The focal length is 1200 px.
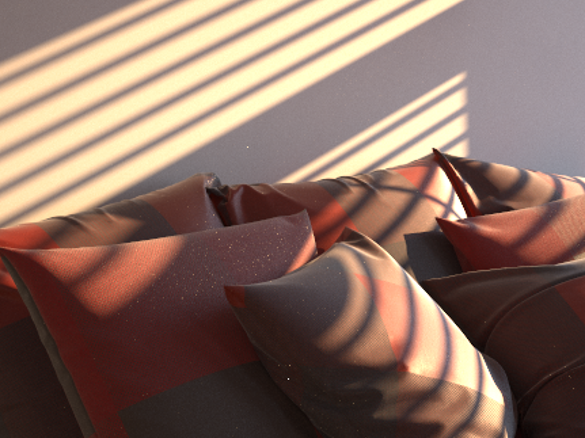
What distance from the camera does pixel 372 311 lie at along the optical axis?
2155 mm

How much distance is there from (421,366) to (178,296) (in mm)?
442

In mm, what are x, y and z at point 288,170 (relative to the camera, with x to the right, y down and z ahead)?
(-9, -119, 2959)

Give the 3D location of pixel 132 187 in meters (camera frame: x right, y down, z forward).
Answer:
(-0.36, -0.07, 2.71)

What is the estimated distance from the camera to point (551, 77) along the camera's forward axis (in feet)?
11.5

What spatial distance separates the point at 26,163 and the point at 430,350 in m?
0.97

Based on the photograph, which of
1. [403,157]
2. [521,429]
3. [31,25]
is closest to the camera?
[521,429]

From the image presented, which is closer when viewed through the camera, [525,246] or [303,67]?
[525,246]

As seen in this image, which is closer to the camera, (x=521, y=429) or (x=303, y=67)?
(x=521, y=429)

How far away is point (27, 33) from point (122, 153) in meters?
0.33

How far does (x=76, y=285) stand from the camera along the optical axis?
2.02 metres

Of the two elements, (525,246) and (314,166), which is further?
(314,166)

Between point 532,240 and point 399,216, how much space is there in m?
0.31

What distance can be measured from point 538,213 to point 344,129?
22.3 inches

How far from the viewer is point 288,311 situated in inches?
80.4

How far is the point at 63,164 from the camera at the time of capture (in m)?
2.61

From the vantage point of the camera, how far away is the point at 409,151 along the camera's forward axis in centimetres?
319

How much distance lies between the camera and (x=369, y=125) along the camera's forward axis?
10.2 feet

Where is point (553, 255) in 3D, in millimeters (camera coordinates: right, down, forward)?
(589, 83, 2687)

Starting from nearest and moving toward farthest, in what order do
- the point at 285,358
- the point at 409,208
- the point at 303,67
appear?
the point at 285,358, the point at 409,208, the point at 303,67

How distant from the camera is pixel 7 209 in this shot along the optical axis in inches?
100

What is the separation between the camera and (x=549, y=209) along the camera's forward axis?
110 inches

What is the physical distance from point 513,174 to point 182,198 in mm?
942
